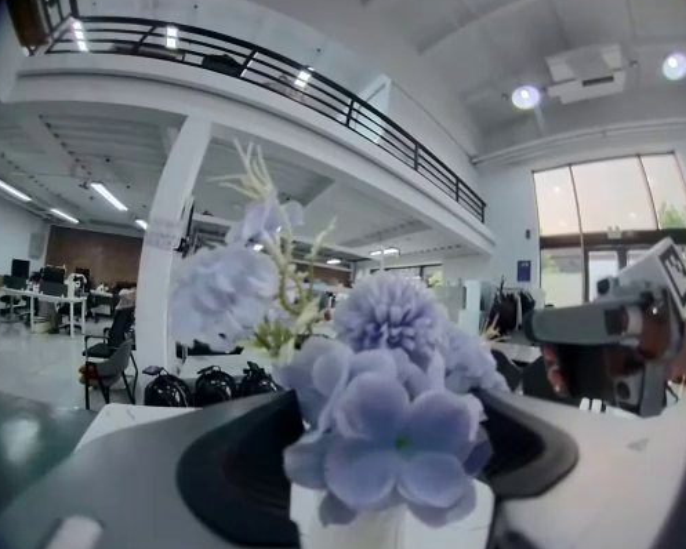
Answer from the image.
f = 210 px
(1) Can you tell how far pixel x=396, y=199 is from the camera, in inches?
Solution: 98.9in.
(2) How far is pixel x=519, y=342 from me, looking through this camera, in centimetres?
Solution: 304.0cm.
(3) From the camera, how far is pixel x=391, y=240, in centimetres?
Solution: 458.8cm.
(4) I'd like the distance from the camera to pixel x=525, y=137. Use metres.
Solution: 3.409m.
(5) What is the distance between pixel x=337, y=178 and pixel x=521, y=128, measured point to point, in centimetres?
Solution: 525.0cm.
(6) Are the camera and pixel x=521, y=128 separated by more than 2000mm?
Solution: Yes.
